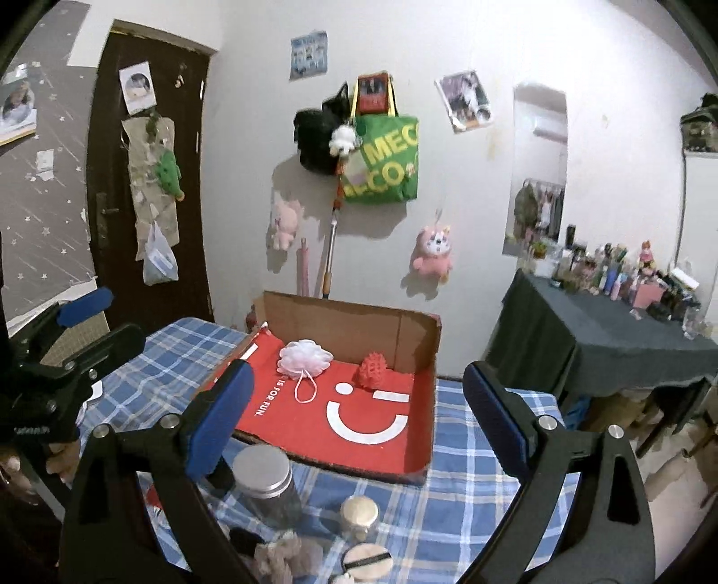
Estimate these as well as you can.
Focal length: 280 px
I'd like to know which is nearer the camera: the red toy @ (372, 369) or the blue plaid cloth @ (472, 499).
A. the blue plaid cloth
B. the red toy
A
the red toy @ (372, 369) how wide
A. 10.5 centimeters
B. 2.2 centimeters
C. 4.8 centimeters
C
